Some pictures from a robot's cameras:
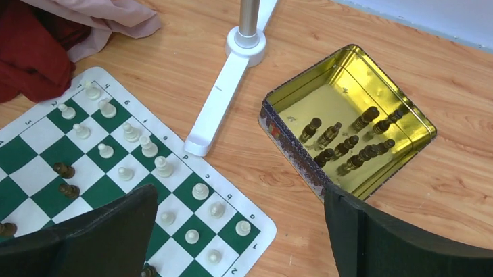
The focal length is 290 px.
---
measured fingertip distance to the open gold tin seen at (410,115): 333 millimeters
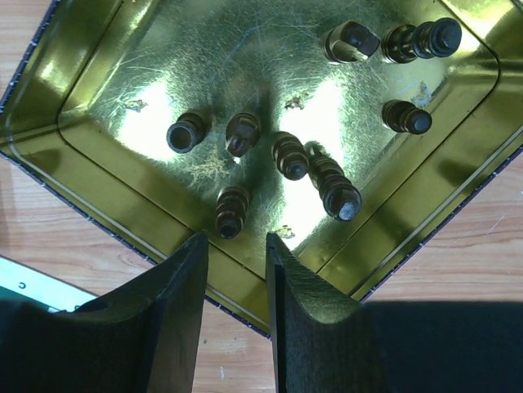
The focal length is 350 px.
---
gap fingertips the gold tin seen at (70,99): 114 millimeters
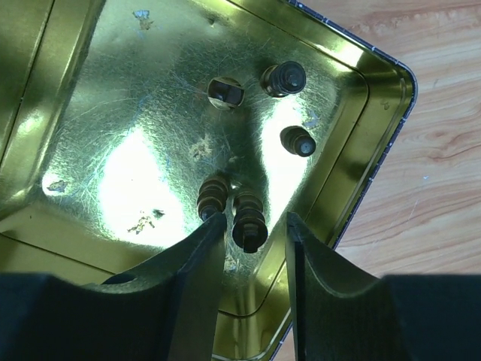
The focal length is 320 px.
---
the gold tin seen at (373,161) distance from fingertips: 60 millimeters
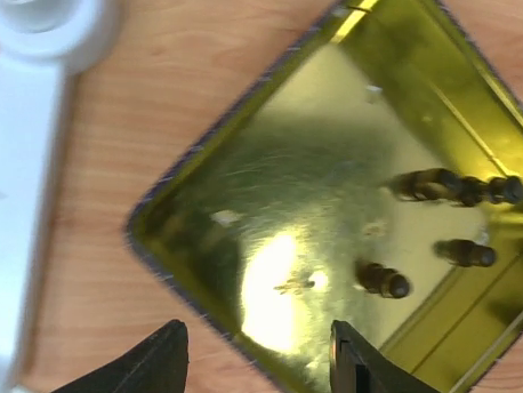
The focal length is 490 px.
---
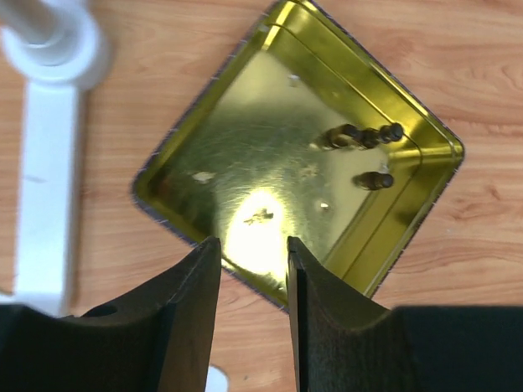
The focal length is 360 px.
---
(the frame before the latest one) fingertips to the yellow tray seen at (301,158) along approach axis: 129 millimeters
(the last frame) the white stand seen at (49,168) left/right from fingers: left: 134 millimeters
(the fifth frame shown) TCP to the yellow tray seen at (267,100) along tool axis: 153 millimeters
